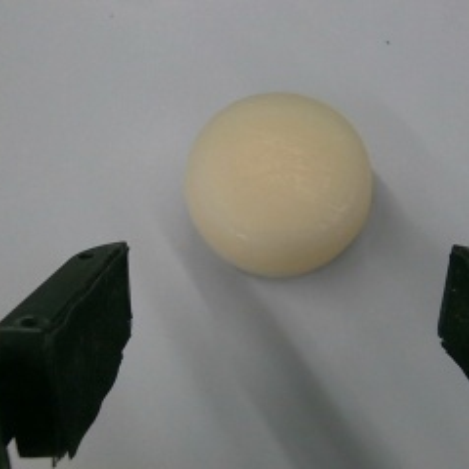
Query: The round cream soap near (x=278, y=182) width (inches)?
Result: 2.7
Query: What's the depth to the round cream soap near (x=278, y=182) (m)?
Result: 0.143
